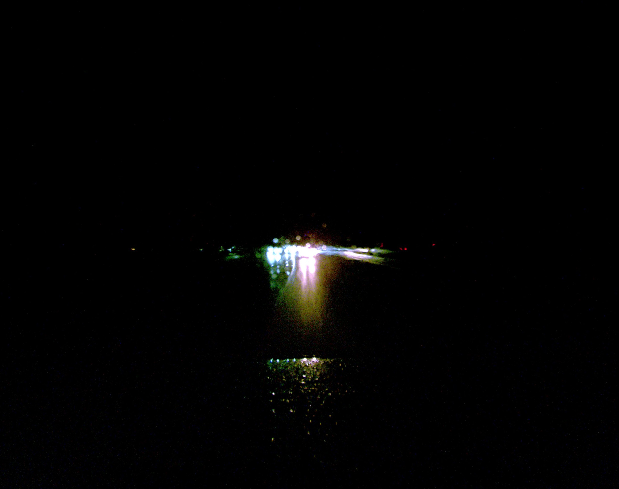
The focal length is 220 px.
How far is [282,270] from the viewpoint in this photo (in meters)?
15.2

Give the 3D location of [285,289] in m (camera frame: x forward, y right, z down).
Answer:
(8.46, -0.98, 1.67)

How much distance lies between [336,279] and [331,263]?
8.04 meters

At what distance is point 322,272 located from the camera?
1323 centimetres

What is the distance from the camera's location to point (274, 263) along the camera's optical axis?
2185 cm

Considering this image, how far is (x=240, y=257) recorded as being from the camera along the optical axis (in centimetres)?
3461

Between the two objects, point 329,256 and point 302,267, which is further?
point 329,256

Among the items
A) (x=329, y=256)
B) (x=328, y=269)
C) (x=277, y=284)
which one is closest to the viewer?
(x=277, y=284)

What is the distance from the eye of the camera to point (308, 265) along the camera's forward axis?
1773cm

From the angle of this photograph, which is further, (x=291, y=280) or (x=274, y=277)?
(x=274, y=277)

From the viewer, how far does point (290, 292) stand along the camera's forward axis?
25.8 ft

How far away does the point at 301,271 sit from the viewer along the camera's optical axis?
1447 cm

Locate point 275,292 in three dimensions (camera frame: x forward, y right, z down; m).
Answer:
(8.03, -1.28, 1.68)

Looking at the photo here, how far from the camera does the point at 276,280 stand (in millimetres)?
10865

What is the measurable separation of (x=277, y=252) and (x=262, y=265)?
28.0 meters

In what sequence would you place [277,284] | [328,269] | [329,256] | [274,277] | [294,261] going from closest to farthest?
[277,284] → [274,277] → [328,269] → [294,261] → [329,256]

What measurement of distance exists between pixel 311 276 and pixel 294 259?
16.3m

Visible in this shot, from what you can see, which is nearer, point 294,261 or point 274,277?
point 274,277

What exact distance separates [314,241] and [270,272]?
158 ft

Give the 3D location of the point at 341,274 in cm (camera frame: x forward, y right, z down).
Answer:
(1174, 166, 151)

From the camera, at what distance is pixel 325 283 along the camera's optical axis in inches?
374

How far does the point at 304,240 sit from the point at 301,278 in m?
56.7

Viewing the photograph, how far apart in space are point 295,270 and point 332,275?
377cm
